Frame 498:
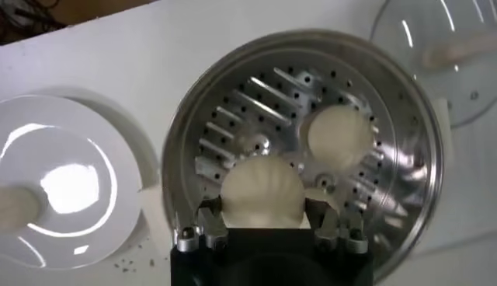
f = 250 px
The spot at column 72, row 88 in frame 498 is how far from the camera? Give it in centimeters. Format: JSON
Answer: {"answer_cm": 44.1}
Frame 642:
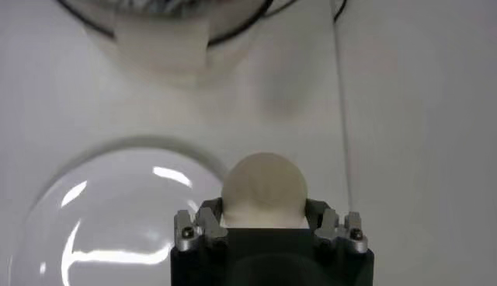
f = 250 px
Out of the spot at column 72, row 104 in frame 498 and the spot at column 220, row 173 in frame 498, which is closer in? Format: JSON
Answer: {"answer": "spot at column 220, row 173 in frame 498"}
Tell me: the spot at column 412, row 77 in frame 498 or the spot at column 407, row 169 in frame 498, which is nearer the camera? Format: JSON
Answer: {"answer": "spot at column 412, row 77 in frame 498"}
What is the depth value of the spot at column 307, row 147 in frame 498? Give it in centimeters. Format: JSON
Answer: {"answer_cm": 32.9}
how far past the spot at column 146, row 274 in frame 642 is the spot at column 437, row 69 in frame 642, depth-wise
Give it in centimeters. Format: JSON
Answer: {"answer_cm": 14.8}
